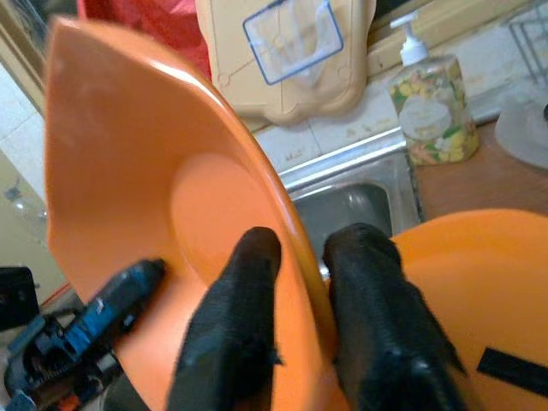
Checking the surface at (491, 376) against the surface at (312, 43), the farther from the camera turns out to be the surface at (312, 43).
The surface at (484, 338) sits 20.2 cm from the camera.
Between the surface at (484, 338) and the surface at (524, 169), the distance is 22.4 cm.
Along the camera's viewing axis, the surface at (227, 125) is 8.8 cm out.
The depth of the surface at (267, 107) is 58.2 cm.
